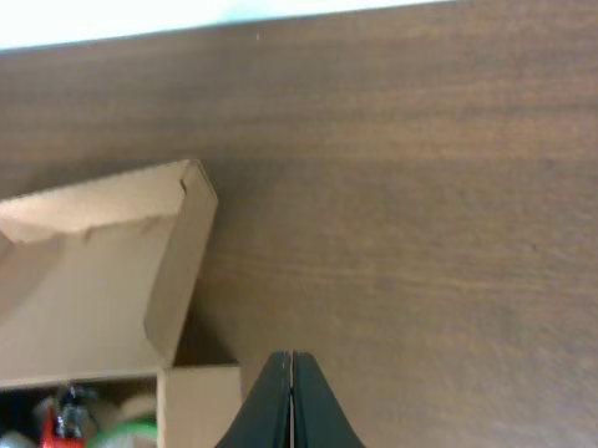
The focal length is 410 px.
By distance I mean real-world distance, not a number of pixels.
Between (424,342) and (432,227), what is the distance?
8.2cm

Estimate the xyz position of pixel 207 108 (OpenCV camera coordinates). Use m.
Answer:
(-0.086, -0.109, 0.379)

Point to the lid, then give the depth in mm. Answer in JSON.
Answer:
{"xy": [61, 286], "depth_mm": 280}

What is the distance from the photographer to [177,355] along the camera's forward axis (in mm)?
315

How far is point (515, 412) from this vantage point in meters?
0.249

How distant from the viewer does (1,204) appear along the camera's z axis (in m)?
0.314

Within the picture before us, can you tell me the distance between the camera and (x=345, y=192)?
12.55 inches

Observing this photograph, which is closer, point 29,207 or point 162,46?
point 29,207

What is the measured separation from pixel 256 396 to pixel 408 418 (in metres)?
0.229

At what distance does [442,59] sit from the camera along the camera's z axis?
0.330 m

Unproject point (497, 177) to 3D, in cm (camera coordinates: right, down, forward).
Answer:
(14.3, -3.4, 29.2)

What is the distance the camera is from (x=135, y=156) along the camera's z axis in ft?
1.265

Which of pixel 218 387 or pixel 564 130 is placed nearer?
pixel 218 387

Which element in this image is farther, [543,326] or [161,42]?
[161,42]

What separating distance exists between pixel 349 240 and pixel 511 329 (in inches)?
4.81

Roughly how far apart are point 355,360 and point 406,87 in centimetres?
21.8

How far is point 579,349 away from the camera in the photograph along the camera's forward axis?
0.250 meters

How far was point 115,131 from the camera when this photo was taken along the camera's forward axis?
0.401 metres
